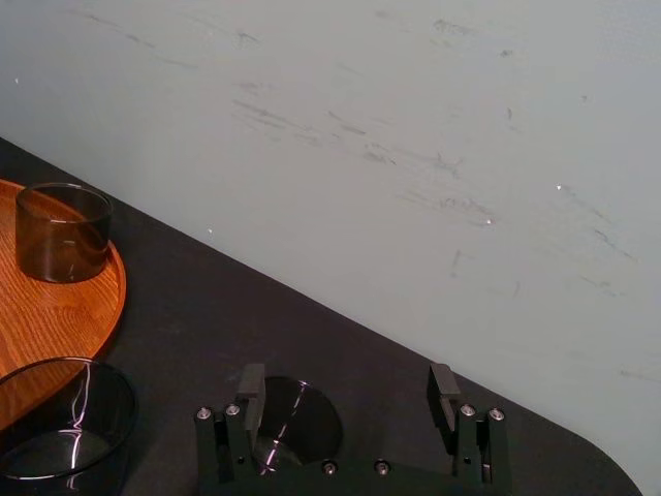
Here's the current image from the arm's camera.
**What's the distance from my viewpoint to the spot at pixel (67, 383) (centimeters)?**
21.5 centimeters.

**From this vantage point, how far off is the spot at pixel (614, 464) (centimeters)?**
38.4 centimeters.

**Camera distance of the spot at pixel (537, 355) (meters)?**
0.400 meters.

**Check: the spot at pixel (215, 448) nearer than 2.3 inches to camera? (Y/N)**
N.

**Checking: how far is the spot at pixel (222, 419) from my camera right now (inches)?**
5.9 inches.

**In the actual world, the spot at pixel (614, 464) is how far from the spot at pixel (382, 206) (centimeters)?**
33.1 centimeters.

